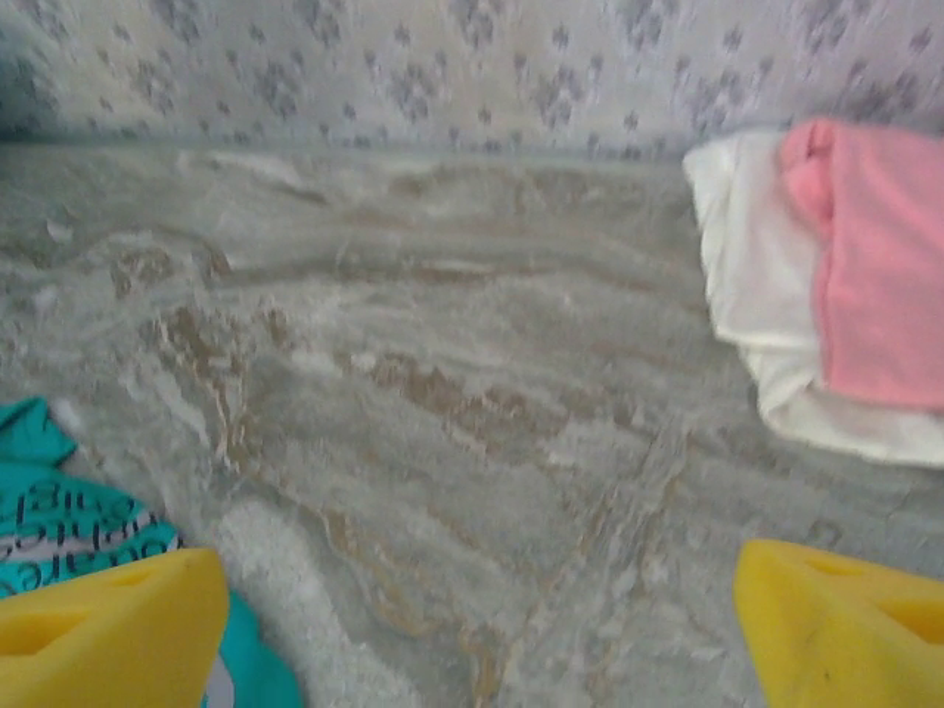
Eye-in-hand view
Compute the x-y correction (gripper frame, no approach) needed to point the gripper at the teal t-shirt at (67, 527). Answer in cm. left 19.8, down 12.2
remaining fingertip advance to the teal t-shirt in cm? 14.6
